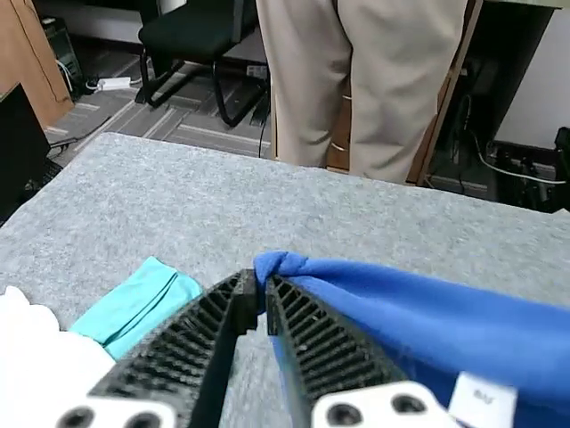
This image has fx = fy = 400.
point (x=38, y=241) minus the folded teal shirt at (x=134, y=299) depth:
9cm
direct distance the folded teal shirt at (x=134, y=299)–point (x=359, y=121):
53cm
range to point (x=518, y=166):
147cm
